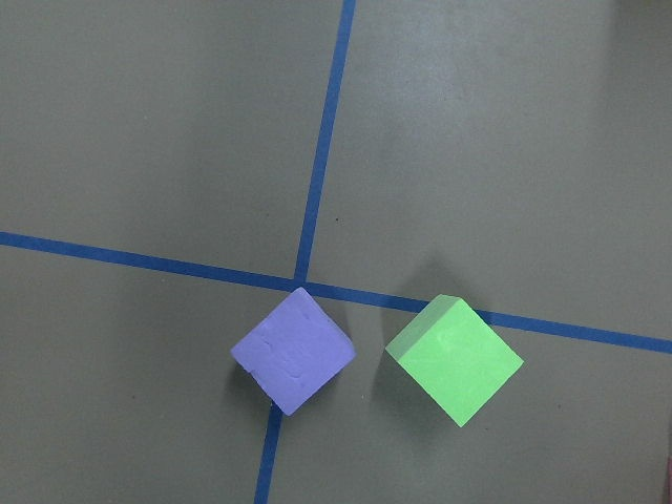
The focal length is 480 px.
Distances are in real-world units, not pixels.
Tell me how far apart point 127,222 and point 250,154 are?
109 millimetres

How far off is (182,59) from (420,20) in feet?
0.634

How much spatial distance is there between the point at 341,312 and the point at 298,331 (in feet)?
0.216

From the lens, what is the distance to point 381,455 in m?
0.373

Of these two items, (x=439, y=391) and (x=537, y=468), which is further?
(x=537, y=468)

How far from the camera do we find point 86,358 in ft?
1.222

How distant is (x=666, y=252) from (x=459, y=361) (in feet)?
0.673

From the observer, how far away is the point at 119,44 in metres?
0.384

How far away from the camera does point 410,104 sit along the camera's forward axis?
0.386 m

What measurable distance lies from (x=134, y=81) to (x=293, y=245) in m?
0.181

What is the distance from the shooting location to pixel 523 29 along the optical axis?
0.390 meters

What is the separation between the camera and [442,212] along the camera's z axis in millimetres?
383

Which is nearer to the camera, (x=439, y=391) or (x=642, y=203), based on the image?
(x=439, y=391)

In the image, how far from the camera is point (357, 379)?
37.5 cm

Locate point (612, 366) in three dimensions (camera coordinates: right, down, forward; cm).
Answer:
(21.6, 9.1, 37.8)

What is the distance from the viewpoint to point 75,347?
1.223 ft

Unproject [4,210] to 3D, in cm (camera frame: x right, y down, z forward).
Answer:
(-25.8, -3.1, 37.6)

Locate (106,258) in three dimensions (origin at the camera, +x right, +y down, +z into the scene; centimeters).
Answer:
(-17.8, 0.7, 37.6)

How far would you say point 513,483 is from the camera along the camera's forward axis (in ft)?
1.225

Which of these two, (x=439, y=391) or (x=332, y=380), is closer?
(x=439, y=391)

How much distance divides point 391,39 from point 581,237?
0.718 ft
